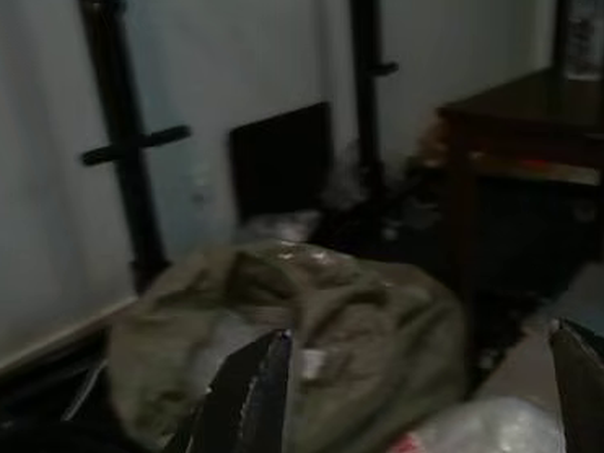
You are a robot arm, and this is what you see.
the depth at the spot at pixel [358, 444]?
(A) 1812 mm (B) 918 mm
B
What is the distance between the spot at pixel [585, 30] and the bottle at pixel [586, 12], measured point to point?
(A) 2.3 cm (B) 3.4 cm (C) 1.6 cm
B
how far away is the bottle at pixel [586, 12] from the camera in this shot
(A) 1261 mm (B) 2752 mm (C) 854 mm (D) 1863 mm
A
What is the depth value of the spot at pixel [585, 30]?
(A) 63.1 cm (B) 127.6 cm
B
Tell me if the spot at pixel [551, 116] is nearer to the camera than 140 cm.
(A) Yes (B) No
A
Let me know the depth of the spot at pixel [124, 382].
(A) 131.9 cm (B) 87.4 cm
B
